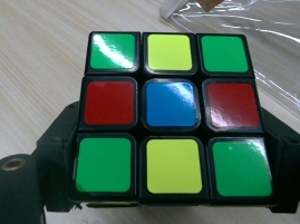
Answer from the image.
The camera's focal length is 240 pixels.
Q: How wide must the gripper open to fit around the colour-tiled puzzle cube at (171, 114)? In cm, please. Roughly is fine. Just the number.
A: 5
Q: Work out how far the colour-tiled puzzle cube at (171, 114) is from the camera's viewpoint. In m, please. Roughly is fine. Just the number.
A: 0.06
